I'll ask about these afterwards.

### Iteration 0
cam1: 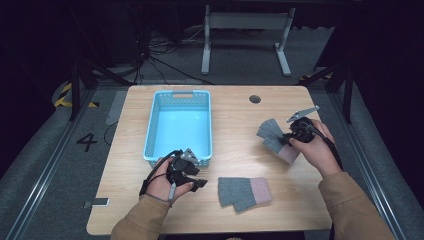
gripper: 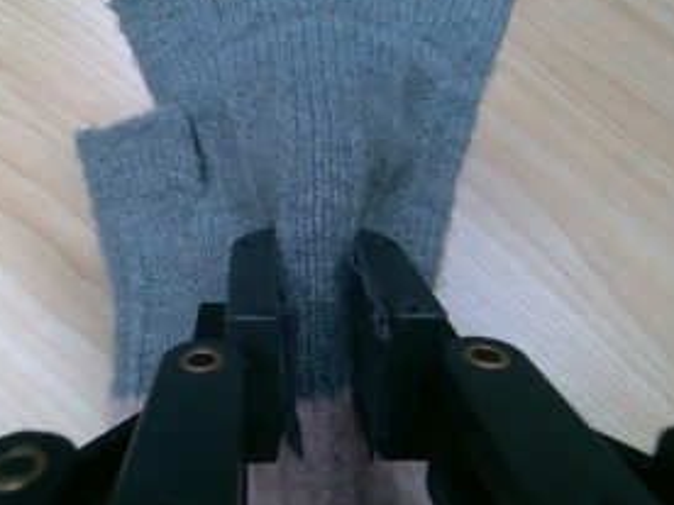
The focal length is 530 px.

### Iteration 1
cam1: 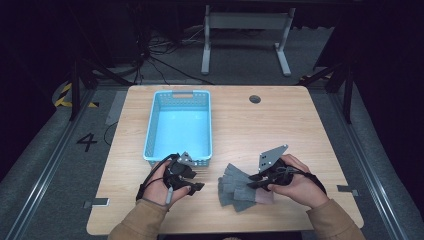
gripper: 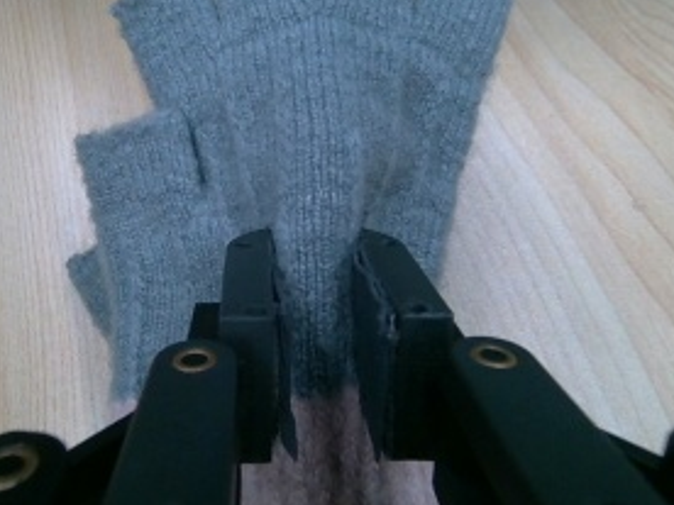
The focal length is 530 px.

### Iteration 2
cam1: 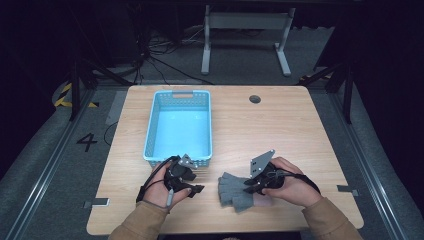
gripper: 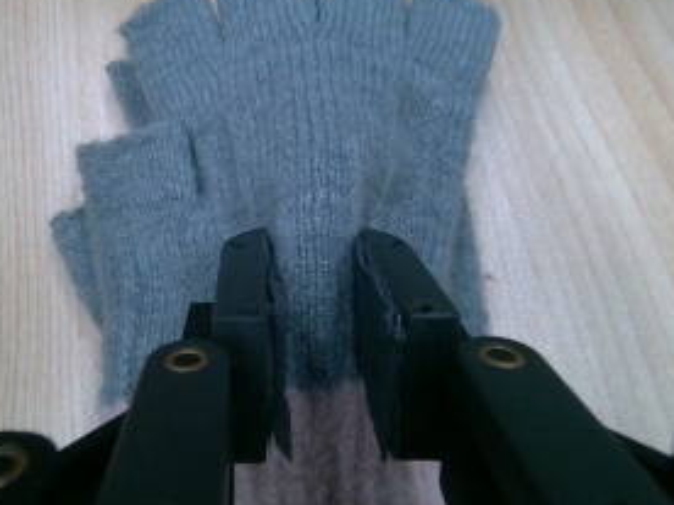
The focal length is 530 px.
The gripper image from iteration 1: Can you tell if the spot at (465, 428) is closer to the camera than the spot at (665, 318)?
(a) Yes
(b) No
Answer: (a)
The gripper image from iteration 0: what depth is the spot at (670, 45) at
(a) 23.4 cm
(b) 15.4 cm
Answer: (a)
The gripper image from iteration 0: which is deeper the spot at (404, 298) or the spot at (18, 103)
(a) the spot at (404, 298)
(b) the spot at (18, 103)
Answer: (b)
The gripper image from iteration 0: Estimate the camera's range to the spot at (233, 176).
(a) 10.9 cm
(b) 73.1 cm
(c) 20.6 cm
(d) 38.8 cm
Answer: (a)
